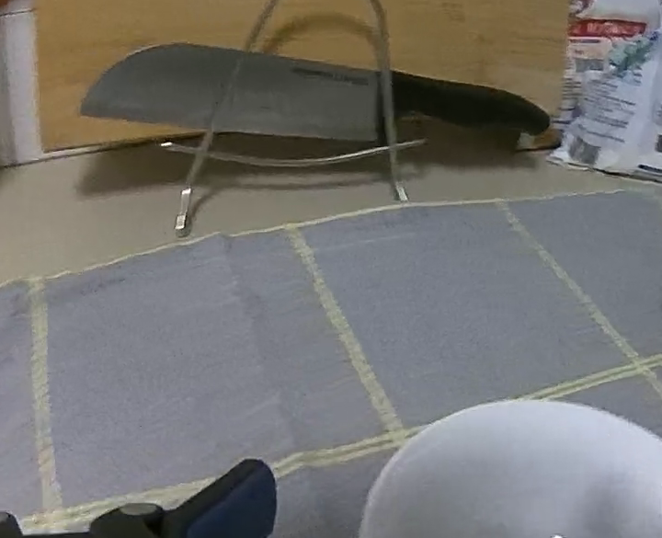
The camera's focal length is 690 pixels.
How far from the point at <607, 372> is the point at <576, 45> in mm? 286 mm
200 mm — is the point at <607, 372> closer than that to the camera? True or false? false
Based on this photo, what's the distance between the point at <546, 441> and the point at <129, 22> in mm? 298 mm
Say how far the point at <152, 46> is from the point at <348, 366>. Use mm. 196 mm
How far away does the point at <129, 22> sit from the point where this was shot in mm? 343 mm
Give me the range from the camera to the point at <348, 366>. Use mm. 326 mm
